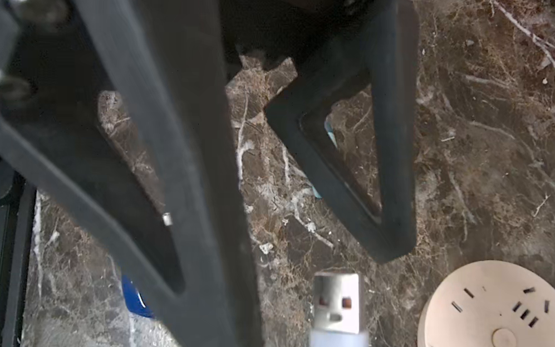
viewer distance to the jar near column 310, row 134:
not in the image
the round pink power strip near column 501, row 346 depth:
21 centimetres
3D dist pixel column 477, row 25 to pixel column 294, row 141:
34 centimetres
